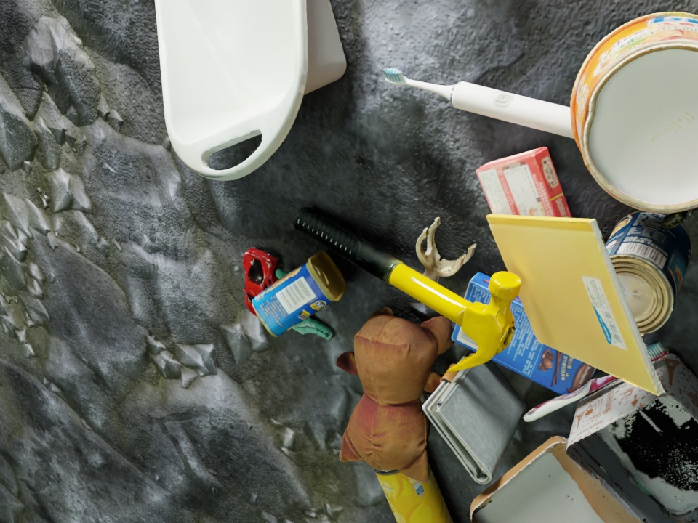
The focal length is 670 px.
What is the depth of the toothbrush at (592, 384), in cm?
68.2
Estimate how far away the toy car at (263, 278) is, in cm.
86.8
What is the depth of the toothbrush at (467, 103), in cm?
62.9
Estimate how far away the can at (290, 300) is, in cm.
76.9
